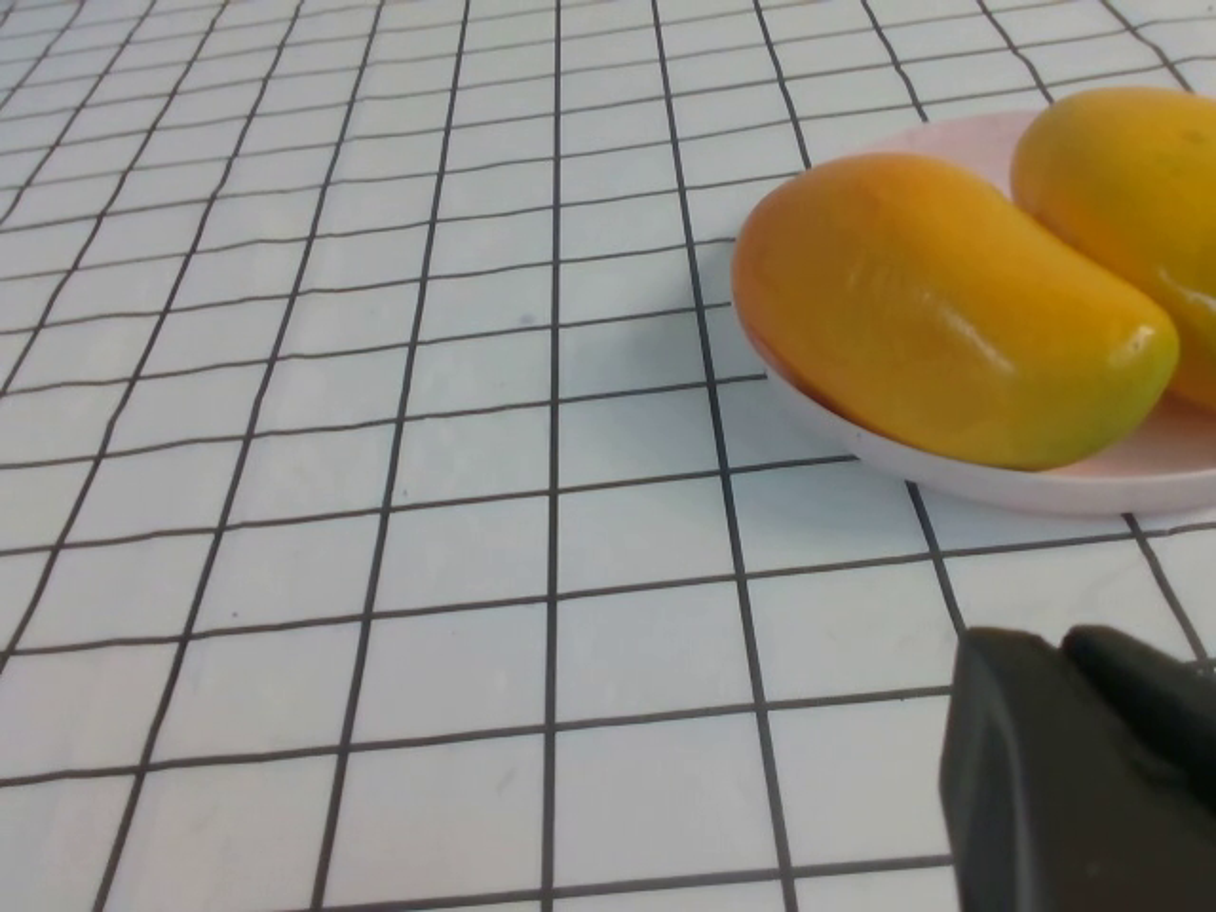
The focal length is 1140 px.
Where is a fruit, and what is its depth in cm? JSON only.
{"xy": [914, 303], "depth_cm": 28.0}
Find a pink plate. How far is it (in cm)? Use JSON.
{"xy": [1159, 470], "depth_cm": 29.6}
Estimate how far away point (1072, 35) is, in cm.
49.4
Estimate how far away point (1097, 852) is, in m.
0.074
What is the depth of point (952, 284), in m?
0.276
